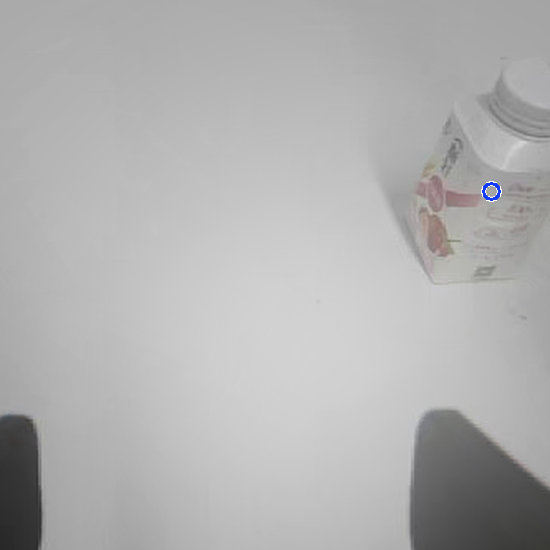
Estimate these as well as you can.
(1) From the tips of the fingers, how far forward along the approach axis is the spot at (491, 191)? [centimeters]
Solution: ~25.8 cm
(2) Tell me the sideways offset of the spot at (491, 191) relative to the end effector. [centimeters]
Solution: 12.4 cm to the right
